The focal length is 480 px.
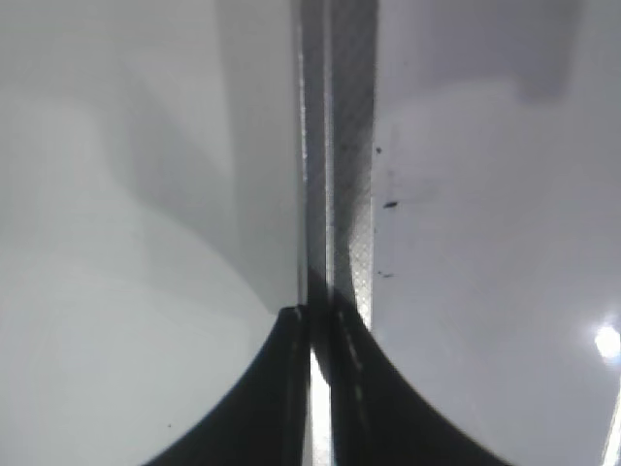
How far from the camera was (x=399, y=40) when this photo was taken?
0.352ft

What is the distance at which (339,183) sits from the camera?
0.118 m

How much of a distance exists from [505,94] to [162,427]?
141mm

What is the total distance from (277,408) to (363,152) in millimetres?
64

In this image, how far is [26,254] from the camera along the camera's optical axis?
13.1 centimetres

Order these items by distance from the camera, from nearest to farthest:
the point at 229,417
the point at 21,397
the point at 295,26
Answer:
the point at 229,417 < the point at 295,26 < the point at 21,397

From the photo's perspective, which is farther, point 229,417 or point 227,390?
point 227,390

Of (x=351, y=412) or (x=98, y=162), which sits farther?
(x=98, y=162)

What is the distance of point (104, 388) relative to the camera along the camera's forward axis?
14.8cm

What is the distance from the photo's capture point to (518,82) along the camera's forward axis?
0.115 metres

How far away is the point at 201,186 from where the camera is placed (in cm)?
12.7

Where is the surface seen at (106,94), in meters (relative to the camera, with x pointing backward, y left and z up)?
(-0.117, 0.050, 0.030)

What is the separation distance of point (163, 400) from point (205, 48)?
106mm

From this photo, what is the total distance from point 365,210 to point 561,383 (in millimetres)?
97

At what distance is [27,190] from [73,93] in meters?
0.029

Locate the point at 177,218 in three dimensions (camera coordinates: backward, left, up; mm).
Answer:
(-130, 36, 0)

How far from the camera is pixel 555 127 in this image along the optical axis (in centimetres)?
12.3

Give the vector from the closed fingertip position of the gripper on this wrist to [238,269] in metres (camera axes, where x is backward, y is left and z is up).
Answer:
(-0.015, 0.023, 0.021)

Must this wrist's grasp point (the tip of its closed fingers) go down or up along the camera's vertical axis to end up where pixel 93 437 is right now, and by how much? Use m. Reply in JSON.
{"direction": "down", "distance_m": 0.035}

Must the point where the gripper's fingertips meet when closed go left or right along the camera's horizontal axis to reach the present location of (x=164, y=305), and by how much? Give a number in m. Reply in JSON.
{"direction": "left", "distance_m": 0.045}

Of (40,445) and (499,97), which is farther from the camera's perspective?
(40,445)

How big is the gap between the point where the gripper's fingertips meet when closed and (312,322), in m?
0.009

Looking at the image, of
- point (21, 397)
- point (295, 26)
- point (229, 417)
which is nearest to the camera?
point (229, 417)

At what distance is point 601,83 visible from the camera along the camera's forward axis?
119 mm

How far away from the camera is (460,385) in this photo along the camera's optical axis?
0.504 feet

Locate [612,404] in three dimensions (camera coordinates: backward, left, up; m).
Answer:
(-0.165, -0.103, -0.064)

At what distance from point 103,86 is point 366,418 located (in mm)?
95
